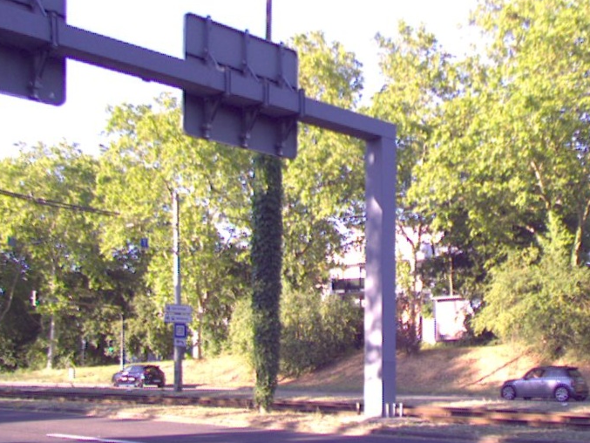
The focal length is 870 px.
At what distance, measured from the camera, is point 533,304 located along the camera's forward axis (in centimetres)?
4035

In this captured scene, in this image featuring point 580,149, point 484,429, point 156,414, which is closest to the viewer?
point 484,429

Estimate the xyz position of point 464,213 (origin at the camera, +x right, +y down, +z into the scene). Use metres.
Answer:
(10.25, -0.50, 52.20)

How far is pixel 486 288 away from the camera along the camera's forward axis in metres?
52.0

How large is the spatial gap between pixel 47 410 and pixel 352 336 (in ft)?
131

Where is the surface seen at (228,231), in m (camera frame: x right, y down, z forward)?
(-4.76, 0.81, 65.83)

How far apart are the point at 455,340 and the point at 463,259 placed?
8.65 metres

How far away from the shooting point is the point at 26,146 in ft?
263

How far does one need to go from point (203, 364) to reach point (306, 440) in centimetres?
4941

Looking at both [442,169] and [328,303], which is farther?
[328,303]

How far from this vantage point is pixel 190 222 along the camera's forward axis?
63612 mm

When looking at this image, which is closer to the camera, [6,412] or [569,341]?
[6,412]

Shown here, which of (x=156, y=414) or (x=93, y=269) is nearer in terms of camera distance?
(x=156, y=414)

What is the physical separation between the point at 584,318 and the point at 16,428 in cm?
3070

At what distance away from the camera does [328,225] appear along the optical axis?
2237 inches

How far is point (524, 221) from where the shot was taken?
2135 inches

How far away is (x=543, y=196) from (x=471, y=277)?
730 cm

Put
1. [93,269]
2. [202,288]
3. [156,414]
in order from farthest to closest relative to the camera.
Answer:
[93,269]
[202,288]
[156,414]

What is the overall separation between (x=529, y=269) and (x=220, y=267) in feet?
105

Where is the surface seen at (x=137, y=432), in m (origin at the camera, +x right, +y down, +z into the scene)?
(-2.70, 3.53, 14.99)

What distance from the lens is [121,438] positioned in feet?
46.0

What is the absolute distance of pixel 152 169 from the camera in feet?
205

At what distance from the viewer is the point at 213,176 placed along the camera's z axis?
5439 centimetres
